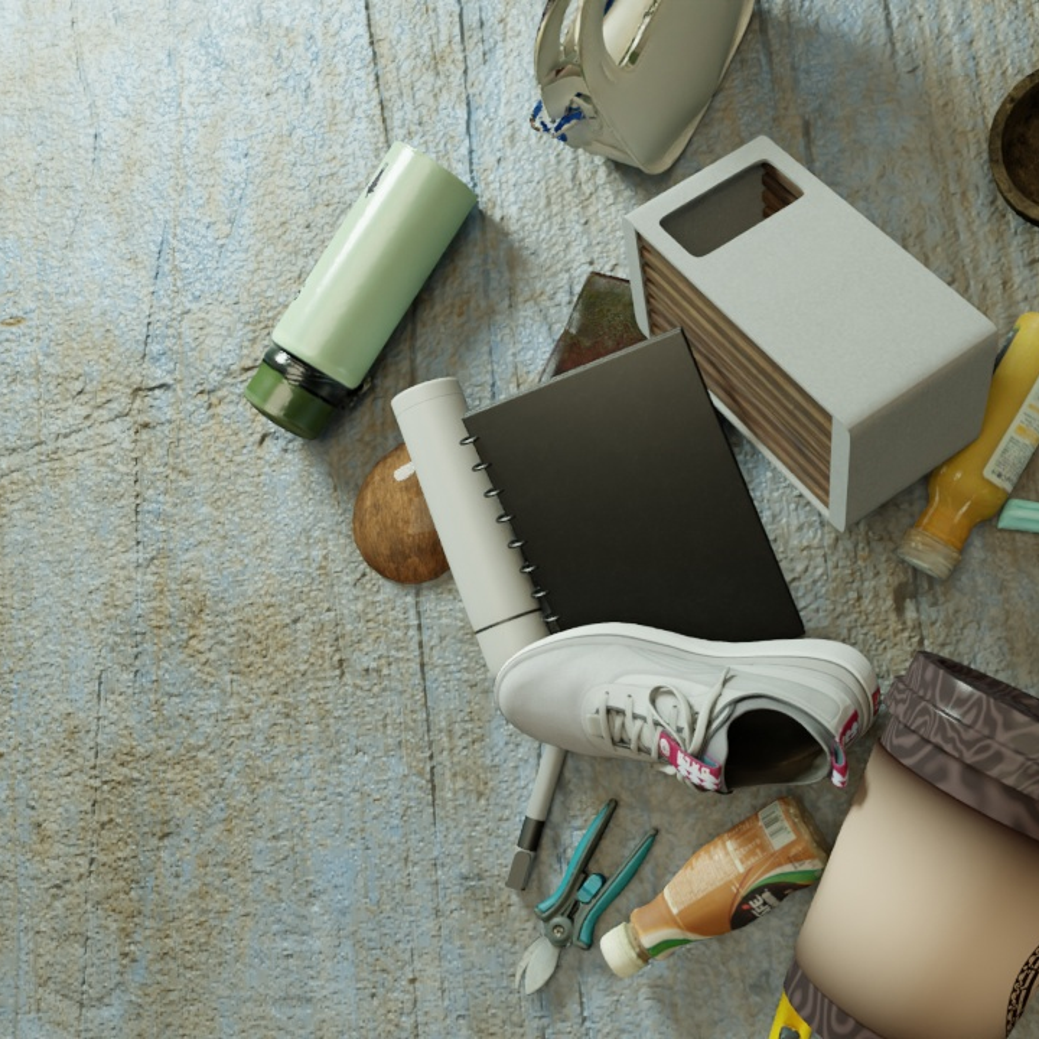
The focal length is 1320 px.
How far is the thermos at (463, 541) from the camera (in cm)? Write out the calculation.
Opposite edges: (421, 381), (520, 651)
Physical size parallel to the image plane ~ 20.8 cm
Apparent size = sqrt((520 - 421)**2 + (651 - 381)**2) = 288 px
Depth = focal length * physical size / apparent size = 1320 * 20.8 / 288 = 95.3 cm
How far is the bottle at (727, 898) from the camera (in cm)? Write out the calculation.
Opposite edges: (605, 961), (816, 828)
Physical size parallel to the image plane ~ 16.8 cm
Apparent size = sqrt((816 - 605)**2 + (961 - 828)**2) = 249 px
Depth = focal length * physical size / apparent size = 1320 * 16.8 / 249 = 89.1 cm
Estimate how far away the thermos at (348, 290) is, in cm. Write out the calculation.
Opposite edges: (440, 164), (278, 426)
Physical size parallel to the image plane ~ 23.7 cm
Apparent size = sqrt((440 - 278)**2 + (426 - 164)**2) = 308 px
Depth = focal length * physical size / apparent size = 1320 * 23.7 / 308 = 101.6 cm
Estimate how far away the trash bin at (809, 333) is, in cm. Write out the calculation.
Opposite edges: (672, 186), (951, 458)
Physical size parallel to the image plane ~ 25.5 cm
Apparent size = sqrt((951 - 672)**2 + (458 - 186)**2) = 390 px
Depth = focal length * physical size / apparent size = 1320 * 25.5 / 390 = 86.3 cm
